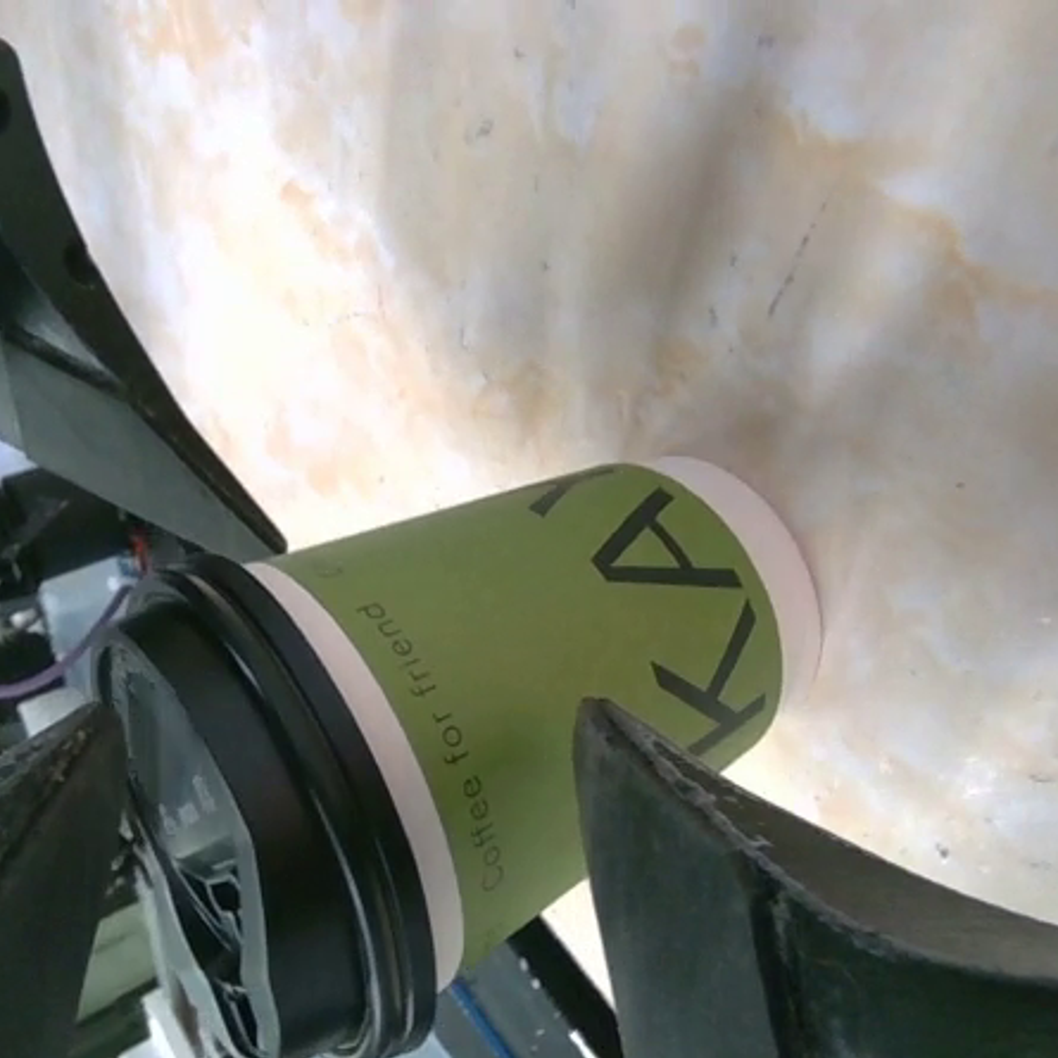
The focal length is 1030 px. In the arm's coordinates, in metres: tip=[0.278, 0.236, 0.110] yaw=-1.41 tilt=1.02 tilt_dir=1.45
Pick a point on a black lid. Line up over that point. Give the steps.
Black lid: pixel (296, 928)
Going straight down, the gripper lands at: (454, 673)
Offset right in the picture ≈ 0.017 m, after correcting for the viewing angle (in raw pixels, the point is left of the landing spot)
Offset up in the picture ≈ -0.016 m
Picture right, in the arm's axes = (cos(yaw), sin(yaw)) = (cos(-1.41), sin(-1.41)) = (0.160, -0.987)
Picture up, in the arm's axes = (-sin(yaw), cos(yaw)) = (0.987, 0.160)
Move = offset right · picture right + offset up · picture up = 0.017 · (0.160, -0.987) + (-0.016) · (0.987, 0.160) = (-0.013, -0.019) m
New position = tip + move = (0.278, 0.236) + (-0.013, -0.019) = (0.265, 0.217) m
Length of the move = √((-0.013)² + (-0.019)²) = 0.023 m
Lined up before moving (within 0.02 m)? 0.023 ≥ 0.02, so no
